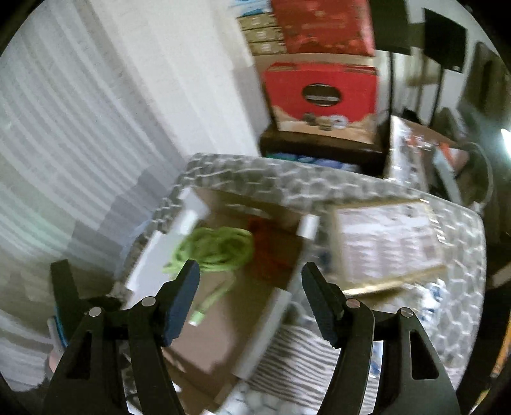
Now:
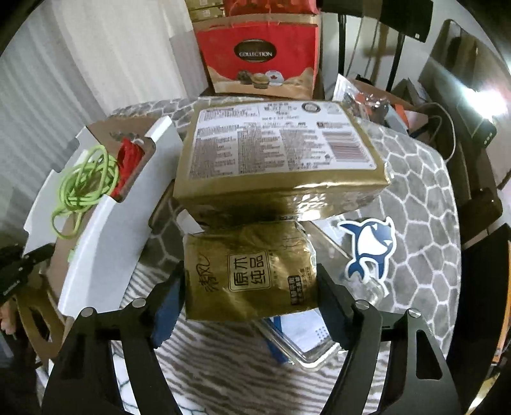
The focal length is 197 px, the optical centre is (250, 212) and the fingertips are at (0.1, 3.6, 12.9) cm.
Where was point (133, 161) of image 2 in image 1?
[267, 237]
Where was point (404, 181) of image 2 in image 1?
[452, 249]
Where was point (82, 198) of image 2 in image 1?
[207, 265]
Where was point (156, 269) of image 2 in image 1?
[295, 326]
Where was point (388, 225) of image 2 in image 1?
[442, 288]
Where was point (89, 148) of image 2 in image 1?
[197, 211]
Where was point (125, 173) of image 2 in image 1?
[263, 250]
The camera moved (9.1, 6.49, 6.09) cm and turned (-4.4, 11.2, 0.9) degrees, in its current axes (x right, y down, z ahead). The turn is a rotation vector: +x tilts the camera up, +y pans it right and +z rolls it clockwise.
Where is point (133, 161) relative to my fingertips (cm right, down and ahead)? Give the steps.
In image 1: (267, 237)
Lens distortion: too large to triangulate
Depth ≈ 16.3 cm
Right of the camera ≈ -11.4 cm
Down from the camera ≈ -5.0 cm
From the fingertips = (right, down, depth) − fingertips = (-11.4, -5.0, 16.3) − (0.1, 3.6, 12.9) = (-11.5, -8.6, 3.4) cm
Between the fingers? no
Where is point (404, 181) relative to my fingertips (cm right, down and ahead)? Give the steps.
In image 1: (452, 249)
Lens distortion: too large to triangulate
Depth ≈ 15.1 cm
Right of the camera ≈ 15.3 cm
Down from the camera ≈ -3.1 cm
From the fingertips = (right, down, depth) − fingertips = (15.3, -3.1, 15.1) − (0.1, 3.6, 12.9) = (15.2, -6.7, 2.2) cm
Between the fingers? no
